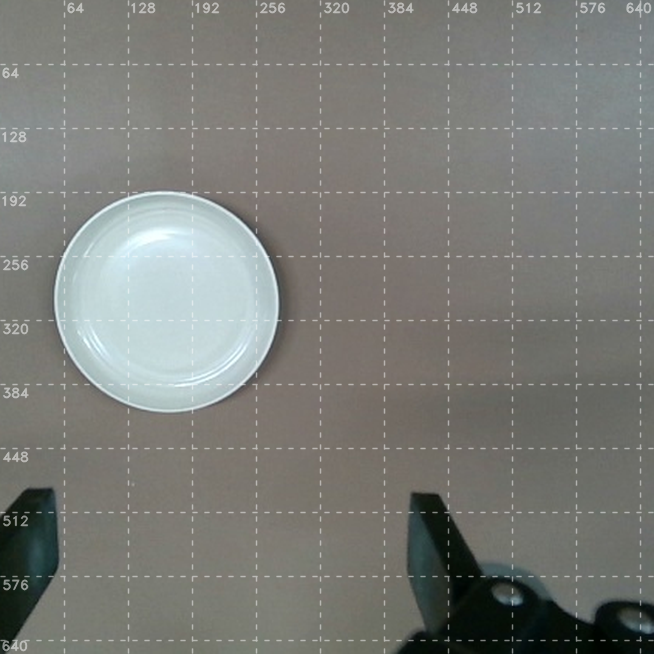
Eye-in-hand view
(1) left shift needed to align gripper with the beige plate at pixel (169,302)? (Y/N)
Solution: Y
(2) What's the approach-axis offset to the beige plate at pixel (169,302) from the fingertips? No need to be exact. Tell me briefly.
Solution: 390 millimetres more.
